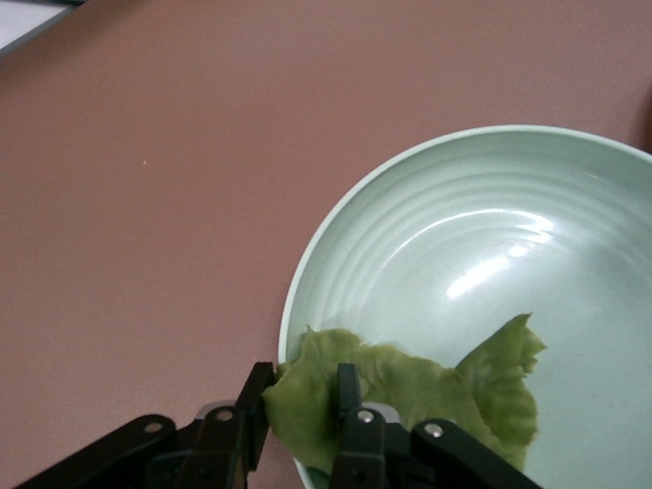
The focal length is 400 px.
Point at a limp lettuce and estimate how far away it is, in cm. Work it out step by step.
Location: (408, 397)
Opposite edges: (264, 399), (530, 392)
Apparent size = √((530 − 264)² + (399 − 392)²) = 266 px
Actual size ≈ 10.3 cm
Depth = focal length × actual size ÷ apparent size = 400 × 10.3 ÷ 266 = 15.5 cm
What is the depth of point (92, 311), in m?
0.199
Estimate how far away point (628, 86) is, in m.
0.204
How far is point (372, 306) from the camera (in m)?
0.181
